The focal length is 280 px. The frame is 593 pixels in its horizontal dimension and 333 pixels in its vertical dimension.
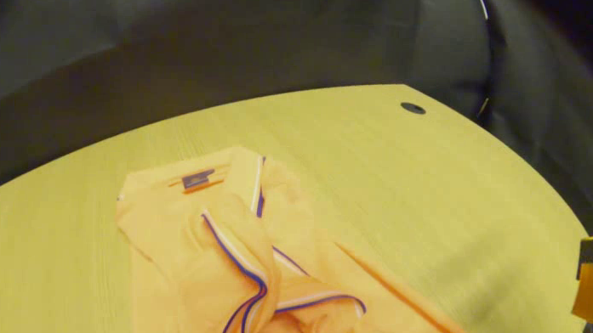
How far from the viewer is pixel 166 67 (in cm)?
40.1

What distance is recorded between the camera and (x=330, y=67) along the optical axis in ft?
1.859

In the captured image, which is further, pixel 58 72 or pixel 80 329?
pixel 58 72

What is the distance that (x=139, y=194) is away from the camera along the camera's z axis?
28.1cm

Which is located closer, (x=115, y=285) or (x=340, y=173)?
(x=115, y=285)

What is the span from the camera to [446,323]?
0.542 feet

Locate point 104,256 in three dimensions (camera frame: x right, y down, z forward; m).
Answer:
(-0.192, 0.096, 0.209)

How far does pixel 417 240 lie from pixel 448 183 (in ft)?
0.452

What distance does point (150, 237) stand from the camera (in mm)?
230

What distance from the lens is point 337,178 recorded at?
0.323 m

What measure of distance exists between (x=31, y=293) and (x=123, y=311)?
0.135m

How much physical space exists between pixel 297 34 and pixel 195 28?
7.64 inches

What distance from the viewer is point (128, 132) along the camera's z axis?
42.2 centimetres

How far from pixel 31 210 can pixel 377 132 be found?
21.78 inches

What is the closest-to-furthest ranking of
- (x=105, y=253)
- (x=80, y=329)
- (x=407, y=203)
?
(x=80, y=329)
(x=105, y=253)
(x=407, y=203)

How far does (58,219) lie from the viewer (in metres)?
0.245

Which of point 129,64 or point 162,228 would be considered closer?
point 162,228

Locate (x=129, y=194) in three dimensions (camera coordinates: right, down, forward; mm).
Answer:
(-199, 31, 282)

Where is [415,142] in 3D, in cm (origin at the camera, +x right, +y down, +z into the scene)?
(19.5, -5.4, 41.7)

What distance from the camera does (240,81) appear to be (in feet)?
1.605

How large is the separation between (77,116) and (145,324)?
0.413m

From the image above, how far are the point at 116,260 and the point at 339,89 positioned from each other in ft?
1.830

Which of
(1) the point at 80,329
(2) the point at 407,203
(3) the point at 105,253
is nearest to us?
(1) the point at 80,329
